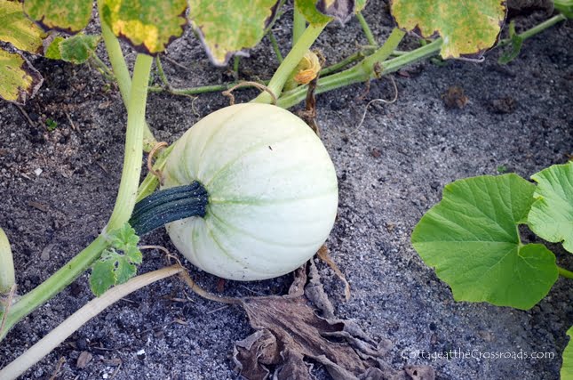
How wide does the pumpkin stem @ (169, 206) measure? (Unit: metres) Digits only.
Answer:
0.04
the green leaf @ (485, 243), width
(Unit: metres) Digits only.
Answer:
0.21
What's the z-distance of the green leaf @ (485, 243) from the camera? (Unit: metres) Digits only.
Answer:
1.38
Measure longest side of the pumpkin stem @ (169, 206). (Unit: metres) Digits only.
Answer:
0.11
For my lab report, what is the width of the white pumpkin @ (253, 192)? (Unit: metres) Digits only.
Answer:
0.24
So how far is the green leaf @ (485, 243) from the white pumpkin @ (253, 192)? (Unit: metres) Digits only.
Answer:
0.34
